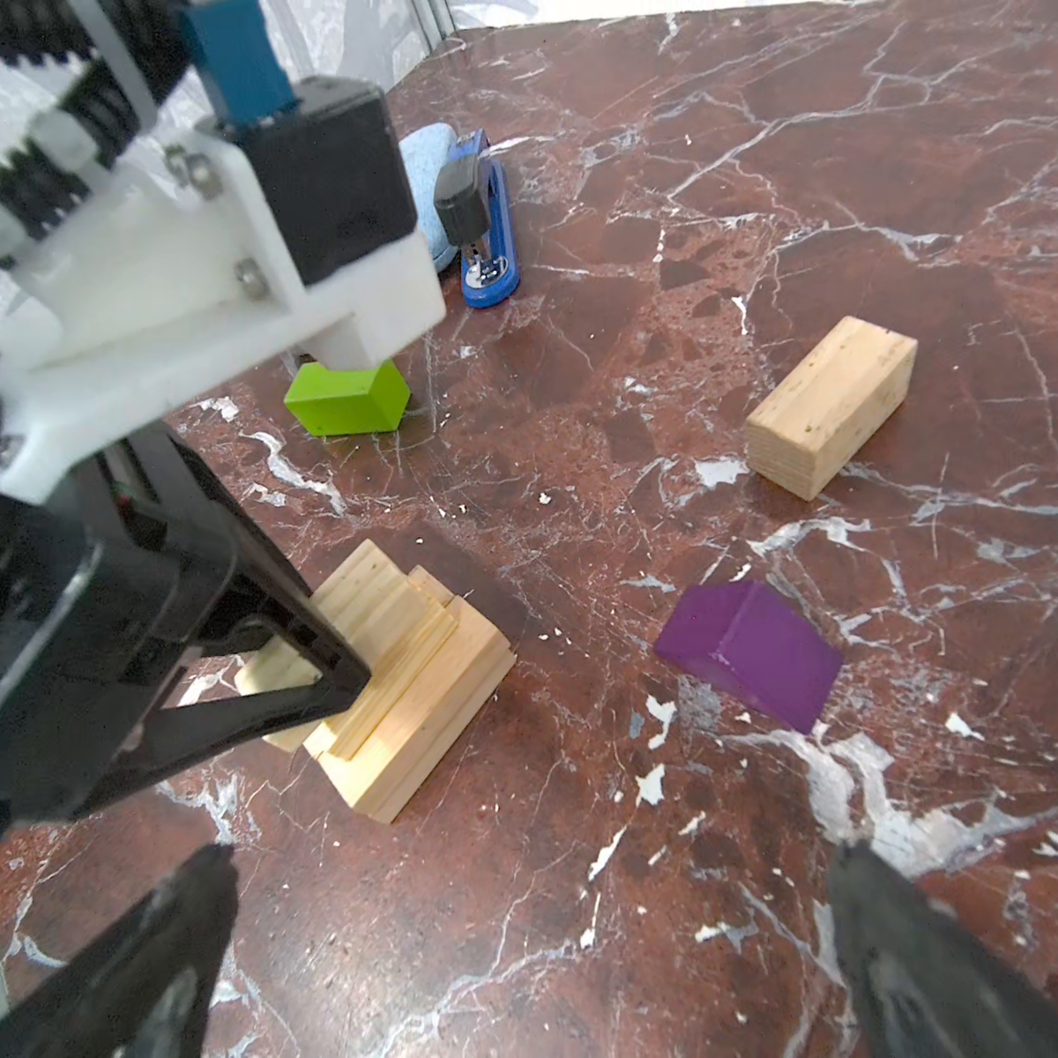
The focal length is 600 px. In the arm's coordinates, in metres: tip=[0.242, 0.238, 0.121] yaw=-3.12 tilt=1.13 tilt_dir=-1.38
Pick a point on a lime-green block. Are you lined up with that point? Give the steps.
Lime-green block: at (339, 402)
Going straight down, the gripper lands at: (645, 932)
Error right in the picture ≈ -0.133 m
Error up in the picture ≈ 0.235 m
Picture right, in the arm's axes = (cos(yaw), sin(yaw)) = (cos(-3.12), sin(-3.12)) = (-1.000, -0.022)
Picture up, in the arm's axes = (-sin(yaw), cos(yaw)) = (0.022, -1.000)
Move = error right · picture right + error up · picture up = -0.133 · (-1.000, -0.022) + 0.235 · (0.022, -1.000) = (0.138, -0.232) m
Goal = tip + move = (0.242, 0.238) + (0.138, -0.232) = (0.380, 0.006) m
Length of the move = √(0.138² + (-0.232)²) = 0.270 m
Lined up (within 0.02 m)? 0.270 ≥ 0.02, so no
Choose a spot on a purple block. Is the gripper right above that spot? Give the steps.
Purple block: at (733, 637)
Going straight down, the gripper lands at: (645, 932)
Error right in the picture ≈ 0.043 m
Error up in the picture ≈ 0.070 m
Picture right, in the arm's axes = (cos(yaw), sin(yaw)) = (cos(-3.12), sin(-3.12)) = (-1.000, -0.022)
Picture up, in the arm's axes = (-sin(yaw), cos(yaw)) = (0.022, -1.000)
Move = error right · picture right + error up · picture up = 0.043 · (-1.000, -0.022) + 0.070 · (0.022, -1.000) = (-0.041, -0.071) m
Goal = tip + move = (0.242, 0.238) + (-0.041, -0.071) = (0.201, 0.167) m
Length of the move = √((-0.041)² + (-0.071)²) = 0.082 m
Lined up (within 0.02 m)? 0.082 ≥ 0.02, so no
